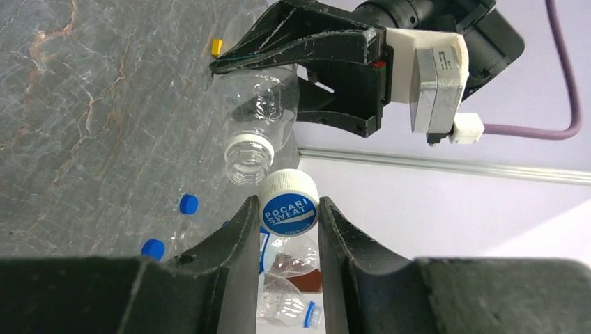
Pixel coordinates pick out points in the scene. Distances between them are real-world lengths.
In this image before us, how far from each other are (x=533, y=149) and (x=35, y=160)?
41.59 inches

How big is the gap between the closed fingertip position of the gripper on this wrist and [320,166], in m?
0.90

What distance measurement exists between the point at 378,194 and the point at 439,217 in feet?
0.59

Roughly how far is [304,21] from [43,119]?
0.24 metres

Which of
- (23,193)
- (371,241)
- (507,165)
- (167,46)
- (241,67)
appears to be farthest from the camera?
(507,165)

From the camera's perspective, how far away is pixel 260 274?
404 millimetres

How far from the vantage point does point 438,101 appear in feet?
0.57

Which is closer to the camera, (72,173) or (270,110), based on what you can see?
(270,110)

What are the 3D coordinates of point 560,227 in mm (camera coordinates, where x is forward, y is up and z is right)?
(779, -157, 696)

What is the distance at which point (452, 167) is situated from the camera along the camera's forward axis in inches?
36.71

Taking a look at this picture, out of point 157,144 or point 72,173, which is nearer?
point 72,173

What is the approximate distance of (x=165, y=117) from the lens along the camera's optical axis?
402 mm

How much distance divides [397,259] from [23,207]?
0.31 metres

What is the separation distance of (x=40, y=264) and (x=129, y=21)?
1.244ft

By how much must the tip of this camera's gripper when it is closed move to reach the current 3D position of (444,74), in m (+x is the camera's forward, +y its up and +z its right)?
(0.018, 0.069, 0.086)

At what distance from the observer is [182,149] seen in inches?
17.40

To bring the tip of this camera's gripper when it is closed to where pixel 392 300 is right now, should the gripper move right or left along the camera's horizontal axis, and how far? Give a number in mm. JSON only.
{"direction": "right", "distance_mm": 17}

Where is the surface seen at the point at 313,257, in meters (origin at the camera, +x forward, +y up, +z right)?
(0.405, -0.120, 0.026)

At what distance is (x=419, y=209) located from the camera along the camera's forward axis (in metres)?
0.87

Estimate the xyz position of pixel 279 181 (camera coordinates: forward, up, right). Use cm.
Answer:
(13.8, -0.6, -0.6)

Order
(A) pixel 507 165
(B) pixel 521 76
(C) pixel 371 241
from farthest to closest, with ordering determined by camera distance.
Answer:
1. (A) pixel 507 165
2. (B) pixel 521 76
3. (C) pixel 371 241

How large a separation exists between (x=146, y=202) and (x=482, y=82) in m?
0.39

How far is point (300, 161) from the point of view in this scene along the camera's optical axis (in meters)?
1.08

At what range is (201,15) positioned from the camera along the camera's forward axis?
451 mm

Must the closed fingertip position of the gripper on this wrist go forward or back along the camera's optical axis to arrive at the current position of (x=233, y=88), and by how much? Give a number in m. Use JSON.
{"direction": "forward", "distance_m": 0.051}

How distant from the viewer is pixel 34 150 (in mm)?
257
